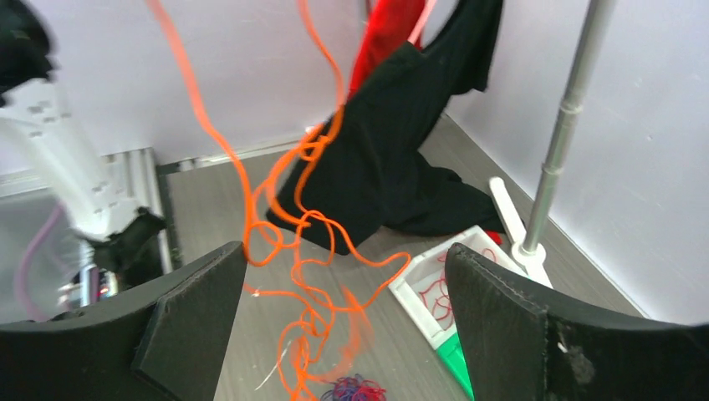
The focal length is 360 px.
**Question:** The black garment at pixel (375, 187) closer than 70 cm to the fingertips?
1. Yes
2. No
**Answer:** 1. Yes

